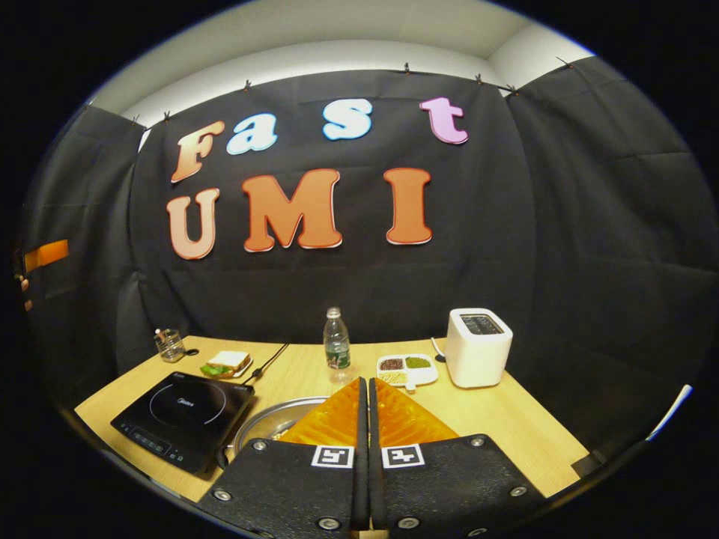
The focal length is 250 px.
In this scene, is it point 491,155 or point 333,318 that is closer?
point 333,318

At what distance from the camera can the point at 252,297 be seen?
0.83 meters

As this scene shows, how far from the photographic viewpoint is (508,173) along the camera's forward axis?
760mm

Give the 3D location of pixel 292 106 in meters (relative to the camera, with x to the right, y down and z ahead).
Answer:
(-0.278, -0.760, 0.741)

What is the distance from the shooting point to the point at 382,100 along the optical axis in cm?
72.8

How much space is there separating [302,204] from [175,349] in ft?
2.40

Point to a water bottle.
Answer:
[336,341]

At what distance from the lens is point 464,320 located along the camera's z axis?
51.7 cm

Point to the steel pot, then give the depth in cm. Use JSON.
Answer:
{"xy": [264, 424], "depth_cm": 31.9}

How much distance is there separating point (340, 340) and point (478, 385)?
1.127 feet

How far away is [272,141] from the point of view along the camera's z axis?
2.505 ft

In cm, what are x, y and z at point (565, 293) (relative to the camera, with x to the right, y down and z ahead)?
(72.6, 9.1, 61.0)

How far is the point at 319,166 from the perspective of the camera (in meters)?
0.77

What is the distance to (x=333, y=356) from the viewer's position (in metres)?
0.51

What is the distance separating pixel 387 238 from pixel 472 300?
0.42 m

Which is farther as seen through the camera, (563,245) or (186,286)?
(186,286)

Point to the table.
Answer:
(529, 434)

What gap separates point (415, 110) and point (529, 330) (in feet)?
3.65

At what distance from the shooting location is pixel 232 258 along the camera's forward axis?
2.670 feet

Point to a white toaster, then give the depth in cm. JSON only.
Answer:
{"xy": [478, 346], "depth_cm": 42.2}

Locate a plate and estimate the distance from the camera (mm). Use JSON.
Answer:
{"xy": [243, 370], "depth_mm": 575}

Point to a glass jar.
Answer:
[168, 345]
